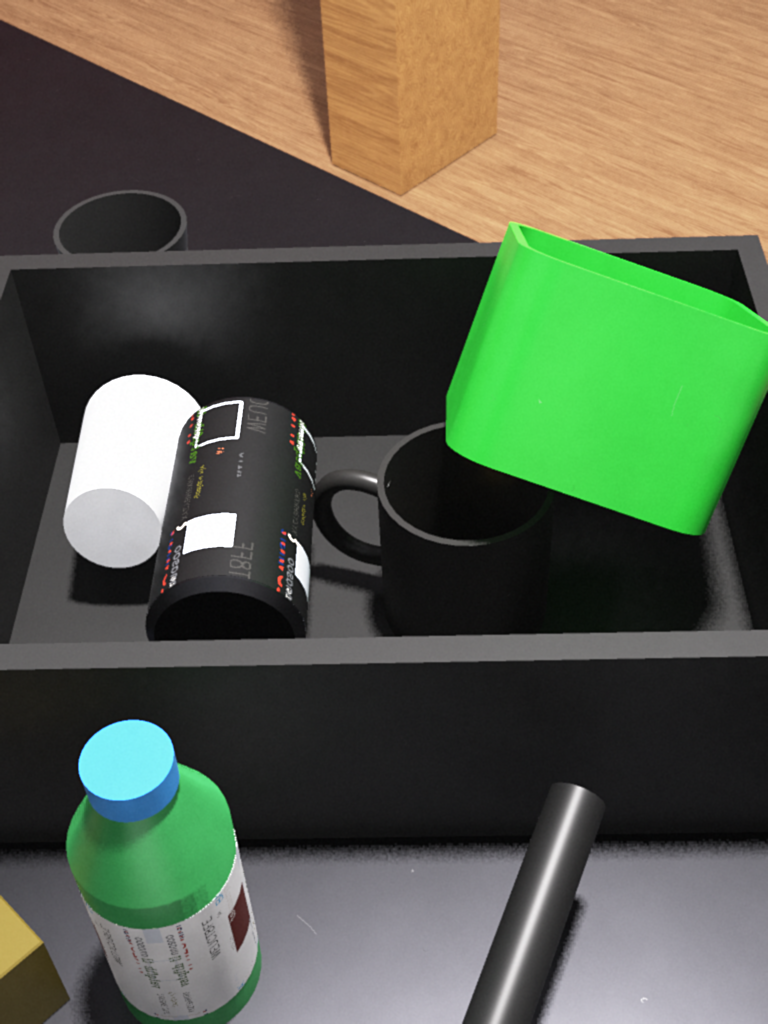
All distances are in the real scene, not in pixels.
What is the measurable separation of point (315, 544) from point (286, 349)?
0.103 m

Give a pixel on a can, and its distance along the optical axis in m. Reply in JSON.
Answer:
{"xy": [236, 527], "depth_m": 0.548}

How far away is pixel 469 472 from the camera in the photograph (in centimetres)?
63.8

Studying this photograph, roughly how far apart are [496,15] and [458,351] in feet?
5.689

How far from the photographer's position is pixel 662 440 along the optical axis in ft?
1.728

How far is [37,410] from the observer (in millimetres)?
699

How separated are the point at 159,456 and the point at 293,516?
102mm

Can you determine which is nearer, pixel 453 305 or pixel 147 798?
pixel 147 798

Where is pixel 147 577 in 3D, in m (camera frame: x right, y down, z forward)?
(-0.119, 0.033, 0.670)

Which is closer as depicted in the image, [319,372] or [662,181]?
[319,372]

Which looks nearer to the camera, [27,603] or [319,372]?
[27,603]

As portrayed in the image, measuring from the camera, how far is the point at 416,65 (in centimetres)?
214.9

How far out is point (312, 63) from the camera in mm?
2629

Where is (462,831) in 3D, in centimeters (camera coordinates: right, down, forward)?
(3.3, 13.5, 56.2)

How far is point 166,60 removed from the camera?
266.0 cm

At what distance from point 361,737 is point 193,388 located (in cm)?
26.8

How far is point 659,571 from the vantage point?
2.165ft

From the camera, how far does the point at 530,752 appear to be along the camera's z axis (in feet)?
1.705

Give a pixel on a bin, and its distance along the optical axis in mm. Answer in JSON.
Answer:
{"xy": [607, 381], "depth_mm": 521}
